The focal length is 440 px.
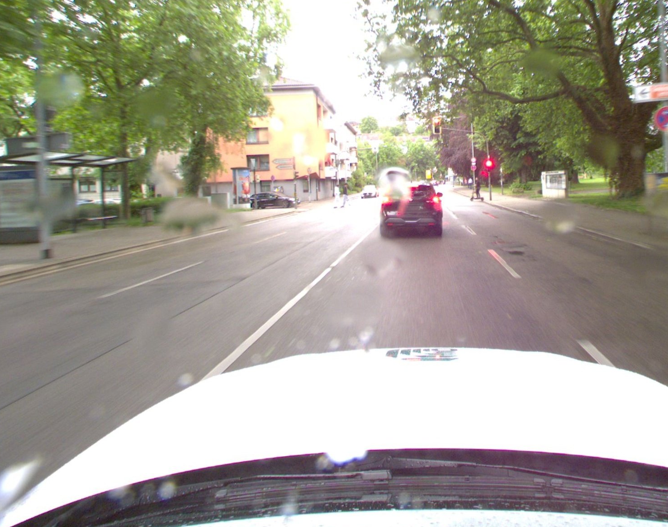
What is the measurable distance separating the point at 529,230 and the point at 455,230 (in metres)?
2.36

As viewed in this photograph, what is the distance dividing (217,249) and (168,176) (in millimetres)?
44406

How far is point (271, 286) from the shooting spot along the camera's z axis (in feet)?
23.8

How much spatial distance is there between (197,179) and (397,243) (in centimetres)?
2239

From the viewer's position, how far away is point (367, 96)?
20.4m

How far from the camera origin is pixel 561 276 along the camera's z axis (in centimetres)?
664

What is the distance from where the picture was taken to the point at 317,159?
4608cm

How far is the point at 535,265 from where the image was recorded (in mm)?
7581

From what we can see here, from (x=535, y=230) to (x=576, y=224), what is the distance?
1.47 metres

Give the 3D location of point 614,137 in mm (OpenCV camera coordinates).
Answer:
(13095, -5630, 17931)

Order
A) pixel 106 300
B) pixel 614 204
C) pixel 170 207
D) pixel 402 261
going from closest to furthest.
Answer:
1. pixel 106 300
2. pixel 402 261
3. pixel 614 204
4. pixel 170 207

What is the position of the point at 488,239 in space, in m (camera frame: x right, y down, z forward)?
(4.07, -0.57, 11.12)

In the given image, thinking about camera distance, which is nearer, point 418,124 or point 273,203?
point 418,124

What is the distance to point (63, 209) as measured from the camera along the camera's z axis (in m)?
20.6

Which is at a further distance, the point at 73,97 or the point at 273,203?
the point at 273,203

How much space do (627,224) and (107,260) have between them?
1425 cm

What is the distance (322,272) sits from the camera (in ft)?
25.8

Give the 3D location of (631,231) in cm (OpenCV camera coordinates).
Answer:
(776, -71, 1034)

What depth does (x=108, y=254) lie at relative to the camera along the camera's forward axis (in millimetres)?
12752

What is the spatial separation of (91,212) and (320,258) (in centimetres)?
1646

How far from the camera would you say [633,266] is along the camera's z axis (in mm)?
7155

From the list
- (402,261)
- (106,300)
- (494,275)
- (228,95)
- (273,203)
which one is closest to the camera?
(494,275)

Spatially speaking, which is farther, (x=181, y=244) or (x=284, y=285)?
(x=181, y=244)
